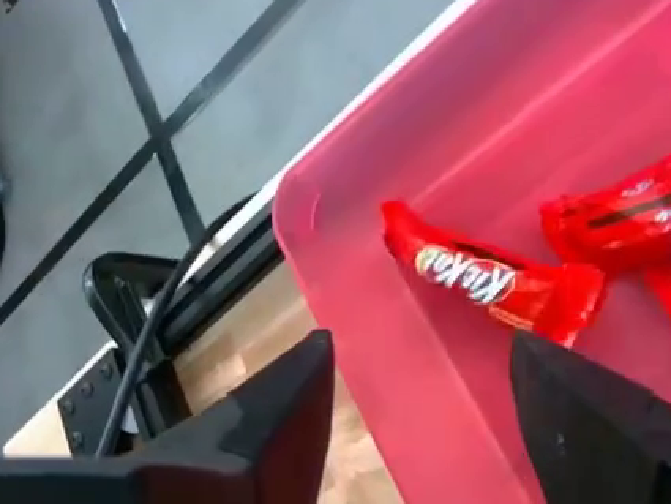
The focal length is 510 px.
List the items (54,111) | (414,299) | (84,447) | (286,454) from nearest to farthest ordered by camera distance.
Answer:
1. (286,454)
2. (414,299)
3. (84,447)
4. (54,111)

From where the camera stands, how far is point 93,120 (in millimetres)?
1920

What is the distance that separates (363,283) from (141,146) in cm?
171.3

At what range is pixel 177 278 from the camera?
27.4cm

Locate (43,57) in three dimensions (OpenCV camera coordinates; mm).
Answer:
(-1180, -788, 2178)

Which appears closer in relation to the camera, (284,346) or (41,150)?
(284,346)

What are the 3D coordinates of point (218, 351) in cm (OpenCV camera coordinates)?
(-6.2, 5.4, 28.1)

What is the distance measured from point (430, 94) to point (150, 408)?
21.5cm

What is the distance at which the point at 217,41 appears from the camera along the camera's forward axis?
1.62m

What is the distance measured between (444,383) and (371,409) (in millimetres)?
56

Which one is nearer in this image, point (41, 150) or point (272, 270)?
point (272, 270)

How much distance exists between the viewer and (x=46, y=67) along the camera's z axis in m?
2.16

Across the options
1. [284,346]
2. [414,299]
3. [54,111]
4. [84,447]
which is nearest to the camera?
[414,299]

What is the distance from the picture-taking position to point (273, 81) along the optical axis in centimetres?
146.5

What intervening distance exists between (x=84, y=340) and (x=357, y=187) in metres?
1.84

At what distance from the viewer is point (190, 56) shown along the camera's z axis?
1.68 metres

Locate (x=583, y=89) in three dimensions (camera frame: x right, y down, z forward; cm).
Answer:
(9.6, -6.3, 19.1)

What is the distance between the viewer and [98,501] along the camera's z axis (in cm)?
3.6

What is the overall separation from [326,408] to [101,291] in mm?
228

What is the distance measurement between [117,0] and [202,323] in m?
2.05

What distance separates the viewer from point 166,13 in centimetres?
177.4

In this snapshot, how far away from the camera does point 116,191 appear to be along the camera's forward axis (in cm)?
180.2

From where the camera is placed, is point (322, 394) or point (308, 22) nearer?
point (322, 394)
